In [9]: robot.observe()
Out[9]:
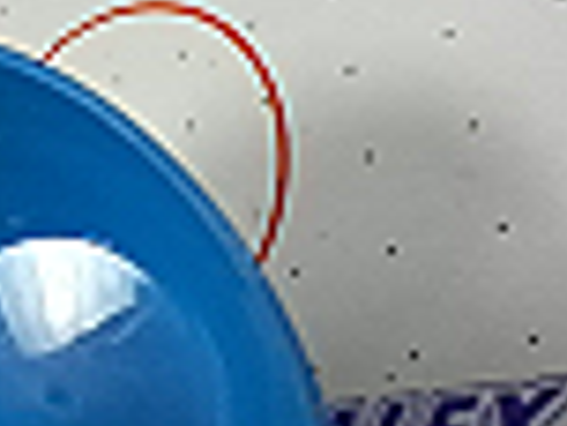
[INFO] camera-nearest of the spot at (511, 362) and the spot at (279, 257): The spot at (511, 362).
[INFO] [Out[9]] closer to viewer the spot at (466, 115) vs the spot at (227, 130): The spot at (466, 115).
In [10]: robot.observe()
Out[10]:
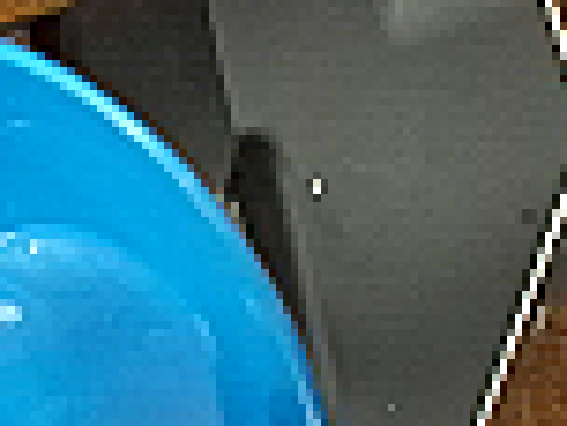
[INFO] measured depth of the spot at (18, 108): 13.5cm.
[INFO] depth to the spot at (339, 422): 48.9cm.
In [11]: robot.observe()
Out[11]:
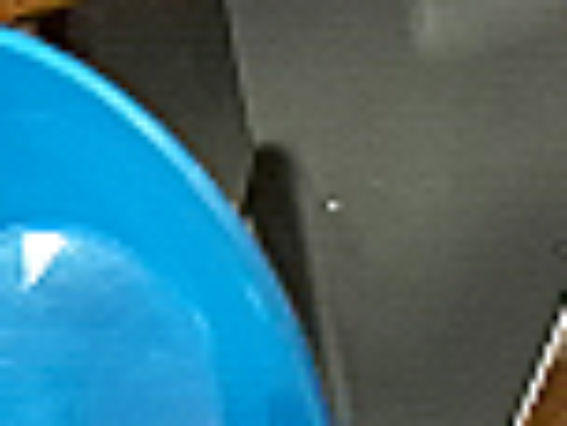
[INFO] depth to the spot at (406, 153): 45.7cm.
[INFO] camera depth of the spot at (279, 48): 48.9cm.
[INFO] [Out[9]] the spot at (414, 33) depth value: 18.3cm.
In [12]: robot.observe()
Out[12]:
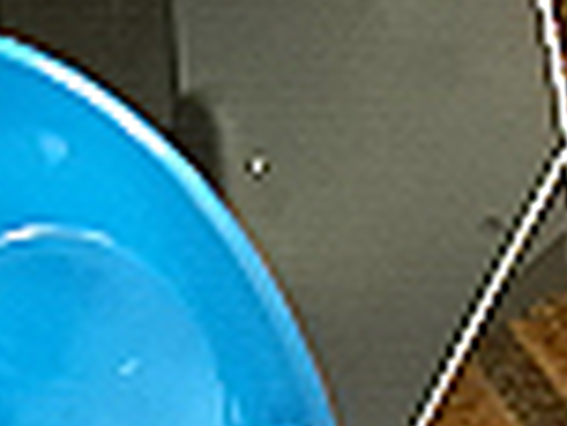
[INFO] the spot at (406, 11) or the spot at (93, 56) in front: The spot at (406, 11).
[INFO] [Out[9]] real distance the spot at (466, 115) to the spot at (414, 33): 2.7cm.
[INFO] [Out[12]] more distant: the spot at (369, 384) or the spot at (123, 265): The spot at (369, 384).
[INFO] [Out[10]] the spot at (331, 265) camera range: 48.7cm.
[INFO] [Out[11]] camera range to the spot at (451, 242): 44.7cm.
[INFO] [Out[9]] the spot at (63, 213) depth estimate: 14.4cm.
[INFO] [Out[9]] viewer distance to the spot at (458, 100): 17.5cm.
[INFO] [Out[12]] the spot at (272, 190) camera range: 41.0cm.
